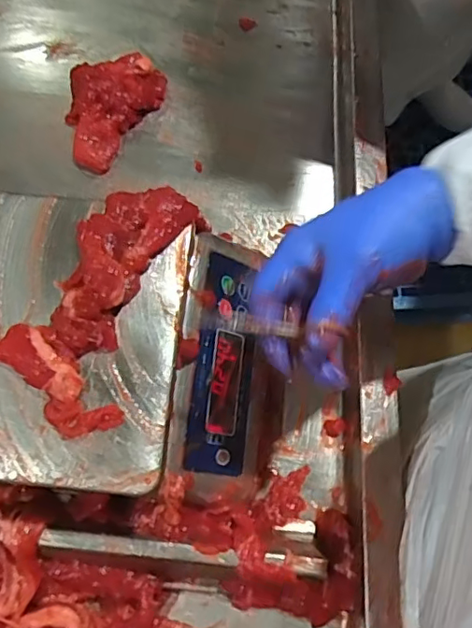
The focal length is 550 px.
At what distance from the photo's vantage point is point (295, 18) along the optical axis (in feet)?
2.178

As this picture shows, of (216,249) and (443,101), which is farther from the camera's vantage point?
(443,101)

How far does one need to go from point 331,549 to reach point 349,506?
4.0 cm

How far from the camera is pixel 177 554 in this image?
1.423 feet

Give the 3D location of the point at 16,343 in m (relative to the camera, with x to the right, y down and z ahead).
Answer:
(-0.163, 0.022, 0.408)

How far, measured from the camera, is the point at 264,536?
0.457 metres

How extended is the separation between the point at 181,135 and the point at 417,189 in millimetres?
334

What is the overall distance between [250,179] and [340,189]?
98 mm

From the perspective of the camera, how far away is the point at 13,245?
0.440 m

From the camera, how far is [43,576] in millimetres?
454

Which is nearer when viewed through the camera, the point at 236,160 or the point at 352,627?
the point at 352,627

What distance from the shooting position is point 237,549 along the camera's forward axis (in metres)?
0.433

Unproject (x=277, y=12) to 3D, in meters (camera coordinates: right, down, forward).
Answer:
(0.050, -0.367, 0.669)

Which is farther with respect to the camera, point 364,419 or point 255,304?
point 364,419

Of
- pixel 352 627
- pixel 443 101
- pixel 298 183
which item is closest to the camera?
pixel 352 627

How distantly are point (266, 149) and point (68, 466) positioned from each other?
15.62 inches

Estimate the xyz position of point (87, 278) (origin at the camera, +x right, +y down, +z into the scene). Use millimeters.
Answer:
(-109, -26, 405)

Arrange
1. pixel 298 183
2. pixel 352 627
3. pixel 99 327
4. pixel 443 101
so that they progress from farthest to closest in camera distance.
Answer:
pixel 443 101 > pixel 298 183 > pixel 352 627 > pixel 99 327

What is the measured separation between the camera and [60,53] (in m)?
0.650

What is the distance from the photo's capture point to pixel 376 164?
567mm

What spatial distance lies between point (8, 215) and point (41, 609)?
32.0cm

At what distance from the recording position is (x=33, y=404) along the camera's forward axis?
40.4cm

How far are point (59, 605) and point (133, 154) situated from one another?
1.447 feet
